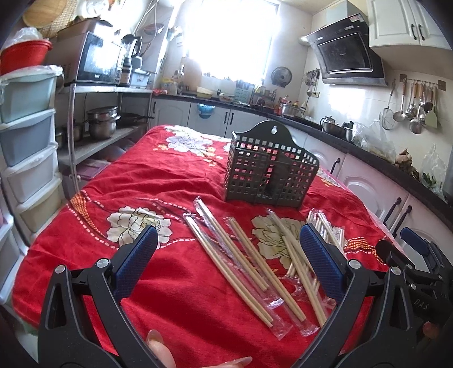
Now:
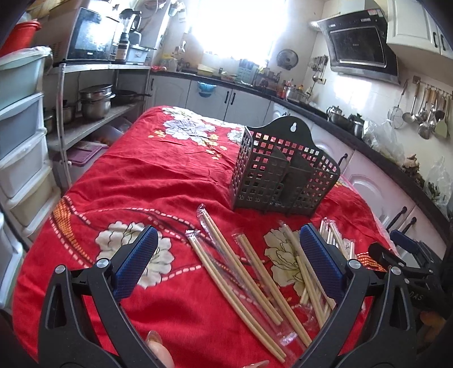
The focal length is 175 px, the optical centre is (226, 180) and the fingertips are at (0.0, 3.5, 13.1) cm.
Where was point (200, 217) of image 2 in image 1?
[196, 205]
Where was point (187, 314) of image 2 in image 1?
[178, 270]
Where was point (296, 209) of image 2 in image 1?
[283, 200]
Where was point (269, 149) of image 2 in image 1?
[255, 151]
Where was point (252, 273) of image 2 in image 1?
[240, 247]
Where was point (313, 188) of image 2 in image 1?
[296, 180]
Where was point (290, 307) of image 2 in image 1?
[276, 278]
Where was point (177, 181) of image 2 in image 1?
[177, 180]
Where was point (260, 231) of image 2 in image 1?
[248, 216]
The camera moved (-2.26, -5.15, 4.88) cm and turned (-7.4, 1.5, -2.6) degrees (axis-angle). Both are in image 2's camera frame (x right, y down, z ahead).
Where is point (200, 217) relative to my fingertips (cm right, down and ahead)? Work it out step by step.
Same point in image 1: (196, 205)
Lens distortion: small
Corrected for the turn = (196, 205) rotated by (7.4, -1.5, 2.6) degrees = (191, 181)
Parallax in y = 181 - 217 = -36 px
Pixels from centre = 181 - 180 = 1 px
Depth = (focal length * move down - pixels from centre * move ahead) / parallax = (175 * (-5.15) - 1 * 4.88) / (-36) = (-901.25 - 4.88) / (-36) = -906.13 / (-36) = 25.2 cm
Right of the camera = (x - centre x) * depth / focal length = (200 - 226) * 25.2 / 175 = -3.7 cm
Down from the camera = (y - centre y) * depth / focal length = (217 - 180) * 25.2 / 175 = 5.3 cm
Offset = (right, down, depth) - fingertips = (-3.7, 5.3, 25.2) - (0.0, 3.5, 13.1) = (-3.7, 1.8, 12.1) cm
Between the fingers? no
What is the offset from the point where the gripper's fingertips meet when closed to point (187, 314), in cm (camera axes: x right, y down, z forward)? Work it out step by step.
Same point in image 1: (178, 270)
Lens distortion: too large to triangulate
Estimated depth ~ 12.3 cm
Right of the camera ~ -3.6 cm
Down from the camera ~ 12.2 cm
Offset = (right, down, depth) - fingertips = (-3.6, 12.2, 12.3) - (0.0, 3.5, 13.1) = (-3.6, 8.7, -0.8) cm
Between the fingers? no
